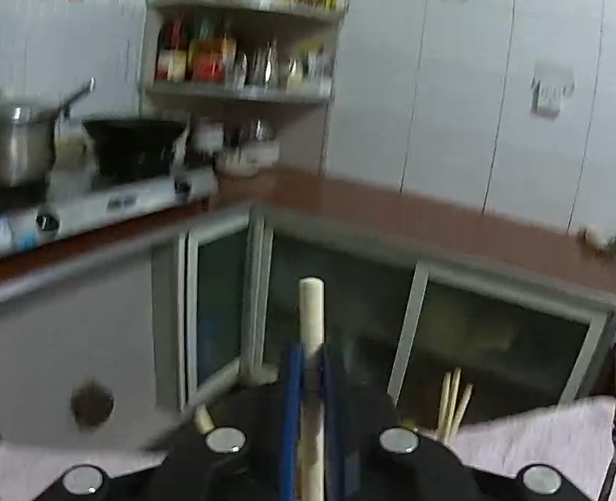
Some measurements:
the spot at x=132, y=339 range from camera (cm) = 116.2
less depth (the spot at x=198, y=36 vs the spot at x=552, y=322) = spot at x=552, y=322
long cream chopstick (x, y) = x=312, y=306
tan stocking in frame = N.
